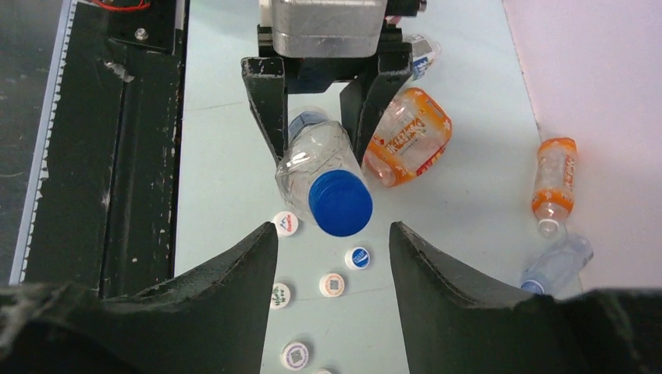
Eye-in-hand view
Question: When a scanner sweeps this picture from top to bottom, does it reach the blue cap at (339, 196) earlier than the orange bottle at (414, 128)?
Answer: no

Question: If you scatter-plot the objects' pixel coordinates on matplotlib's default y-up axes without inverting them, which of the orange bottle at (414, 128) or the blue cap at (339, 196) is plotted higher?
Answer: the blue cap

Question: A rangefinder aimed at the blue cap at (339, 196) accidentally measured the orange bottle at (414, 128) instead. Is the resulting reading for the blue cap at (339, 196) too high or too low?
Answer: too high

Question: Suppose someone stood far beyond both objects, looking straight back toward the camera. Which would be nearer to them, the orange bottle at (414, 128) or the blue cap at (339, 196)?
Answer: the orange bottle

